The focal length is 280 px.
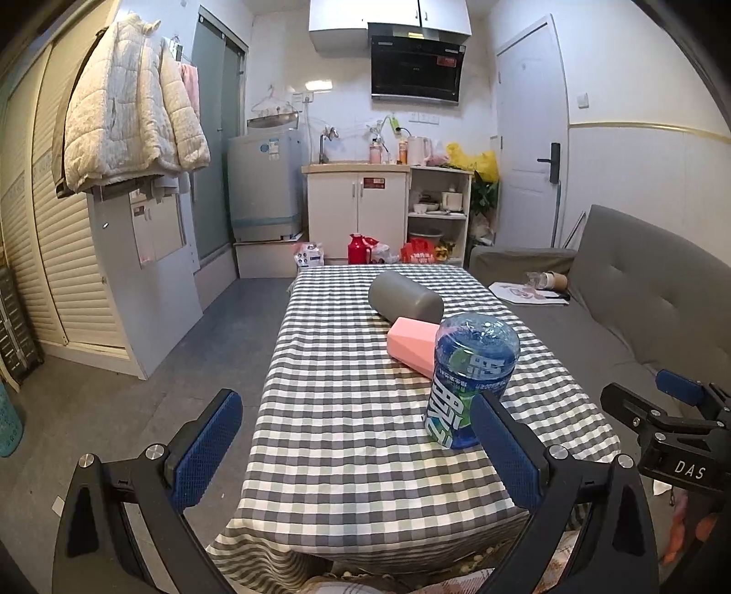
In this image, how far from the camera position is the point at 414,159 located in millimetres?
1845

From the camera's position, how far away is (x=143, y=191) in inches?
34.95

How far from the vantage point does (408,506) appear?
0.178 m

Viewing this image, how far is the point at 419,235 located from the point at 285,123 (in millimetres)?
1420

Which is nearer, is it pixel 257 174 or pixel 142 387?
pixel 142 387

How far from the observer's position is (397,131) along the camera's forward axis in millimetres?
1941

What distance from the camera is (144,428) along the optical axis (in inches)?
29.32

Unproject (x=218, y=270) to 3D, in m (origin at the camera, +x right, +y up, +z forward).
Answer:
(-0.935, 0.292, 1.750)

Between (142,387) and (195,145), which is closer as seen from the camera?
(195,145)

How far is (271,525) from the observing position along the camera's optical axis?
0.161 metres

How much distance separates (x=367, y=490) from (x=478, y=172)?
2.226m

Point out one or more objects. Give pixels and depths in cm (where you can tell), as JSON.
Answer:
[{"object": "washing machine", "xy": [265, 201], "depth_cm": 177.4}, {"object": "pink faceted box", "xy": [411, 341], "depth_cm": 30.6}, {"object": "blue clear plastic cup", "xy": [471, 379]}, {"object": "checked tablecloth", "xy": [347, 411], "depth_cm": 27.2}, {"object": "grey cylinder", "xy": [405, 299], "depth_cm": 37.4}]

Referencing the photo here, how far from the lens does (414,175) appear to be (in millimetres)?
1948

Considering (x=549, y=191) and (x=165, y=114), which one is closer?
(x=165, y=114)

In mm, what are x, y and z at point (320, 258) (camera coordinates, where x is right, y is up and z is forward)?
(-239, 374, 1916)

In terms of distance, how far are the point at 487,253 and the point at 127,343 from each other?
1561 millimetres

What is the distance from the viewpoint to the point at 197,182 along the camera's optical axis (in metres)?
1.393

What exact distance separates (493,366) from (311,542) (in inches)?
7.25
